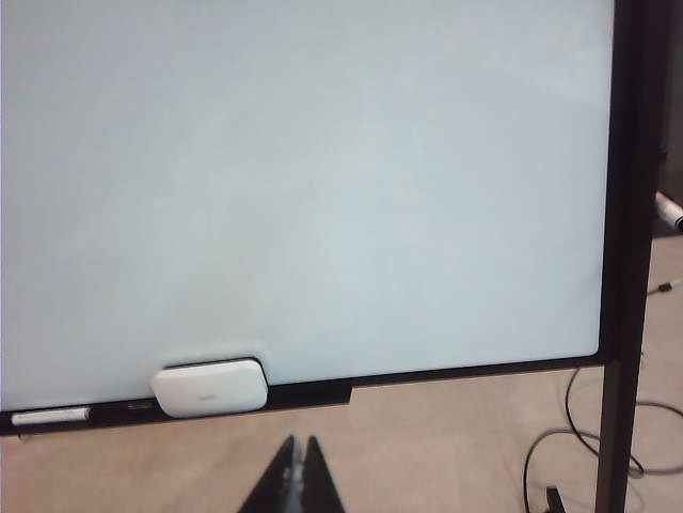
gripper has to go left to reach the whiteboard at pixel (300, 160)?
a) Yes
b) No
a
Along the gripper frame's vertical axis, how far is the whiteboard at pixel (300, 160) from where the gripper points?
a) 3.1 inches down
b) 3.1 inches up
a
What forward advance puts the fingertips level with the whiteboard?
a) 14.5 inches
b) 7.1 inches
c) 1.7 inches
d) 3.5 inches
a
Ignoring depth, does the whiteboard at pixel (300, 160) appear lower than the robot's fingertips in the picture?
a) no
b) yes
a
